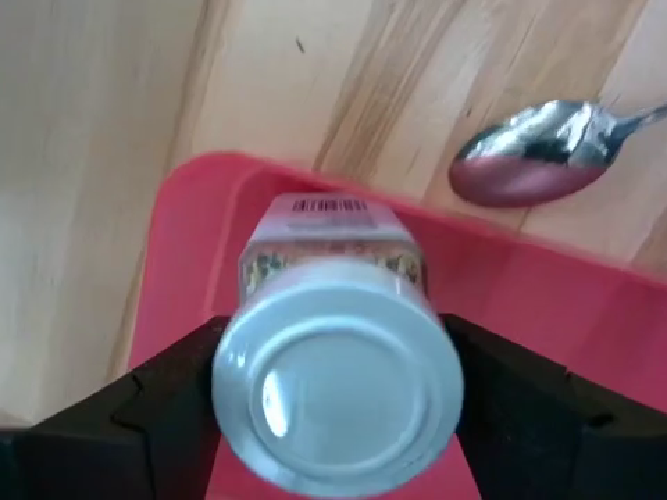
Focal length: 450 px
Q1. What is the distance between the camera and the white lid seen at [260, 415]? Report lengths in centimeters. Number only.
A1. 7.9

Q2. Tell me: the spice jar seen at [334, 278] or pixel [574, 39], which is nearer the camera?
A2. spice jar seen at [334, 278]

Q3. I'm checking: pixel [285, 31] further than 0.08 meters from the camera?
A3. Yes.

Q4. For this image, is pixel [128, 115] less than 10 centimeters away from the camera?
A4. No.

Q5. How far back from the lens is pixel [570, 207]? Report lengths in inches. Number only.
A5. 7.1

